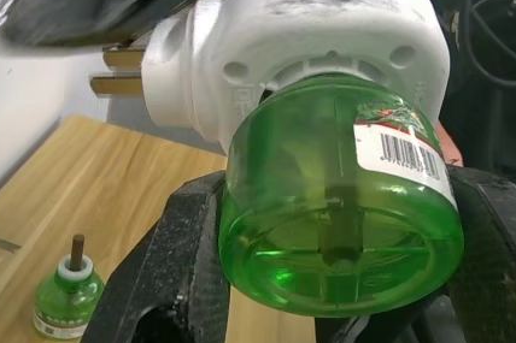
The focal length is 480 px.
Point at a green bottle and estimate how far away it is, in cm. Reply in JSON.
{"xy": [341, 226], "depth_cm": 7.4}
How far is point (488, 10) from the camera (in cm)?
28.9
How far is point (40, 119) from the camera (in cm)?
47.1
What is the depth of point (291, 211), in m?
0.072
